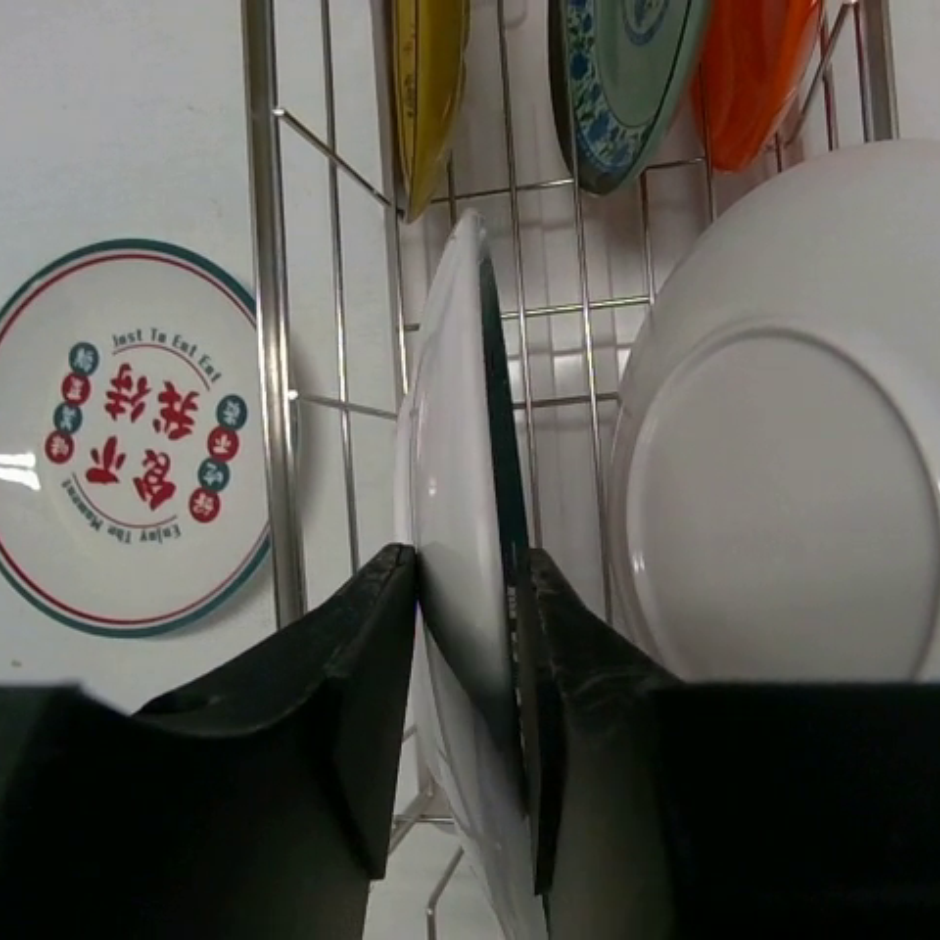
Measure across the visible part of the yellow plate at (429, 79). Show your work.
True span: about 1.9 cm
Edge pixels: (394, 111), (457, 111)
Apparent span = 457 - 394 = 63 px
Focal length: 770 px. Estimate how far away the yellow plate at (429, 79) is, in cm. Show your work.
Distance from the camera = focal length * true span / apparent span = 770 * 1.9 / 63 = 23.2 cm
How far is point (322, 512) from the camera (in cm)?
37.8
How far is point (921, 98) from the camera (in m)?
0.316
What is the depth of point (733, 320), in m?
0.206
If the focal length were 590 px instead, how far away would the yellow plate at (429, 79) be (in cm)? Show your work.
Distance from the camera = focal length * true span / apparent span = 590 * 1.9 / 63 = 17.8 cm
